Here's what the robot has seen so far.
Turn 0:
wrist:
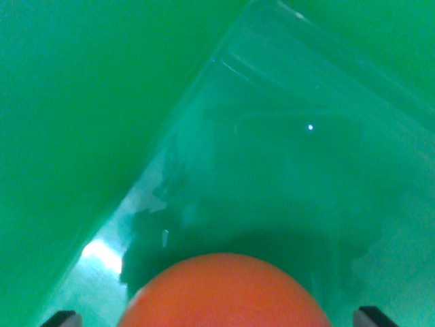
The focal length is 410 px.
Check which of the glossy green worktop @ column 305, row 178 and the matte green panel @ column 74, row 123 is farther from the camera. the glossy green worktop
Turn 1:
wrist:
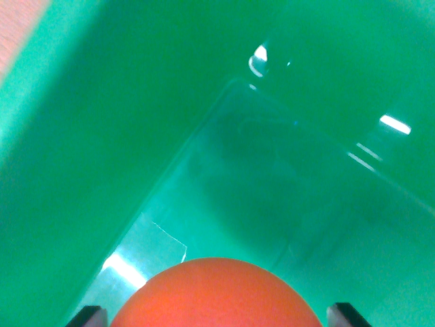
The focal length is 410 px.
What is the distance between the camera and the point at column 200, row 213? about 23.7 centimetres
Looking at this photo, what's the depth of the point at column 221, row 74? about 21.2 centimetres
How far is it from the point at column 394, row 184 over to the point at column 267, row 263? about 8.2 centimetres
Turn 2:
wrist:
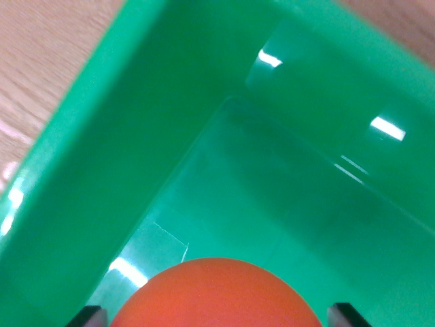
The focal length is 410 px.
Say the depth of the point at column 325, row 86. about 16.9 centimetres
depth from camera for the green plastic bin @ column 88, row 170 about 15.7 centimetres
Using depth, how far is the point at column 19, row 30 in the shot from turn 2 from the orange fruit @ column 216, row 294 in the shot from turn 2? about 22.7 centimetres
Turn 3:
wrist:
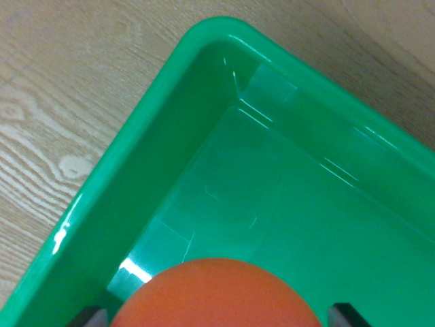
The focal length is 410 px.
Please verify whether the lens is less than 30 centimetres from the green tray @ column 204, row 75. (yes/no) yes
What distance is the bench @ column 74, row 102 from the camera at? about 35.7 centimetres
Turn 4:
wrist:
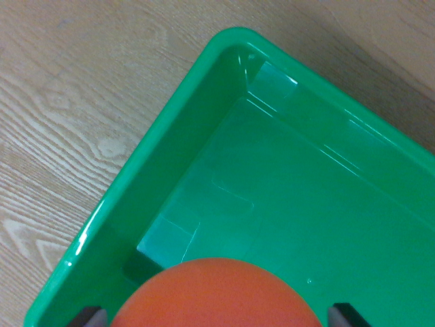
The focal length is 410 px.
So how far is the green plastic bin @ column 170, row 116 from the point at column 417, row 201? about 25.9 centimetres
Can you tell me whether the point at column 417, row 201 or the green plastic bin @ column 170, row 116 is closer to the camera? the green plastic bin @ column 170, row 116
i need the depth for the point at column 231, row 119 about 42.8 centimetres
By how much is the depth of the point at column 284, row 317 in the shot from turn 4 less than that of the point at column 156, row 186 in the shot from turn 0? 4.2 centimetres
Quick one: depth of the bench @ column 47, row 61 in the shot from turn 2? about 26.8 centimetres
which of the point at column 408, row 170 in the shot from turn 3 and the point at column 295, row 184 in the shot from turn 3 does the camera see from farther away the point at column 295, row 184 in the shot from turn 3
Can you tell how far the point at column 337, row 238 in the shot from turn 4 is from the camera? about 43.3 centimetres
